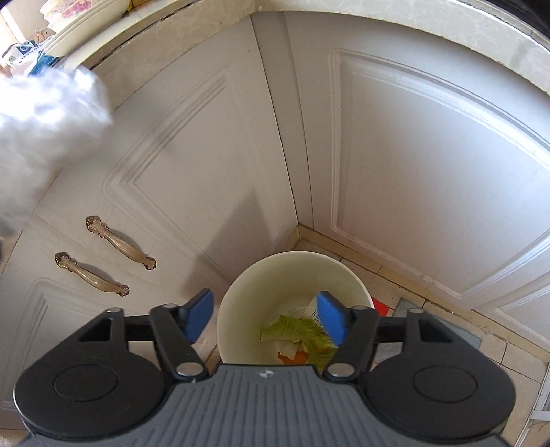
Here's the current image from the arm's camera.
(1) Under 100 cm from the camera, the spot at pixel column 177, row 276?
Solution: yes
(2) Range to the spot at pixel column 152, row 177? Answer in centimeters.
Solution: 29.0 cm
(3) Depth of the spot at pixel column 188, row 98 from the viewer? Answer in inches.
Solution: 11.0 in
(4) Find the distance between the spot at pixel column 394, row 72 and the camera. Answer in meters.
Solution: 0.243 m
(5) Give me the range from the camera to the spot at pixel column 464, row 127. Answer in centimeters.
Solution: 23.5 cm
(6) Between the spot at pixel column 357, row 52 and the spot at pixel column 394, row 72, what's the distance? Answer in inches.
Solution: 2.1 in
